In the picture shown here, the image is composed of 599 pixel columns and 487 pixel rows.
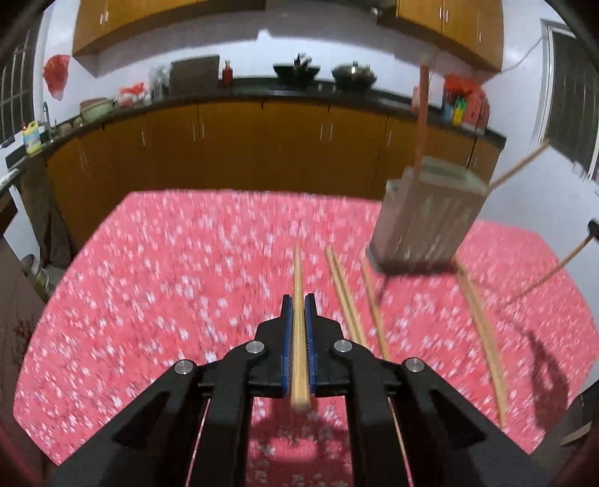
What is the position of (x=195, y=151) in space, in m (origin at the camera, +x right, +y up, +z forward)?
(-0.635, 0.568, 1.243)

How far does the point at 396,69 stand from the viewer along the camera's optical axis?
1.39 m

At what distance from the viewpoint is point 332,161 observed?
137.4 cm

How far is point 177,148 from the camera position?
1.21 metres

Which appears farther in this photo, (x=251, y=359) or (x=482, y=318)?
(x=482, y=318)

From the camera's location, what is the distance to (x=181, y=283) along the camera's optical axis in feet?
0.81

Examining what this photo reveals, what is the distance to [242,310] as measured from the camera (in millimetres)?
232

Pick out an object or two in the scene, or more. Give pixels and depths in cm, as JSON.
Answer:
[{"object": "worktop", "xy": [150, 300], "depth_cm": 22.2}]

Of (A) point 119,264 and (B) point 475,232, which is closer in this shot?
(A) point 119,264

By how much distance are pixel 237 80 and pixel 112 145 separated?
103.8cm

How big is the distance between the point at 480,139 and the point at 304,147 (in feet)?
4.53

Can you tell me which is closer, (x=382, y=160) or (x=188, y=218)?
(x=188, y=218)

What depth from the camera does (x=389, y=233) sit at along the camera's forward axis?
25.6cm

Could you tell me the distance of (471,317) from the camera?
0.24 meters

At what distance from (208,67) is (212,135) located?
730 millimetres

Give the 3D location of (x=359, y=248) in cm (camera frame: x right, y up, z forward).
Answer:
(8.8, -0.7, 32.8)

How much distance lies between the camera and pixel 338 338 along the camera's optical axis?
8.4 centimetres

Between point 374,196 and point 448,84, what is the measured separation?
1.35 meters
